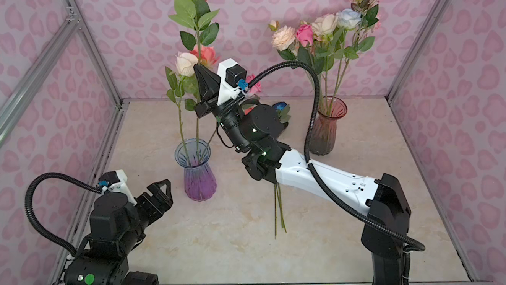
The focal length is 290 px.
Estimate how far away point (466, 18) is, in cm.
86.1
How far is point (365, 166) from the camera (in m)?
1.028
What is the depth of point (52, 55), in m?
0.806
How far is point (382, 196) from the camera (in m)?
0.530
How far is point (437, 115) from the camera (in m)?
1.004
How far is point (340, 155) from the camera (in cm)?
105.7
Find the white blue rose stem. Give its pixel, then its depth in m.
(346, 42), 0.849 m
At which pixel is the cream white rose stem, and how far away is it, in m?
(328, 23), 0.790 m
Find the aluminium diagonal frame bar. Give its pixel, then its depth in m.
(68, 23), 0.914 m
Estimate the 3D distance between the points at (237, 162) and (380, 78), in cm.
69.8
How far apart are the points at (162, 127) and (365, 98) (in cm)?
87.6
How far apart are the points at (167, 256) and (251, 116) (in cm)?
56.5
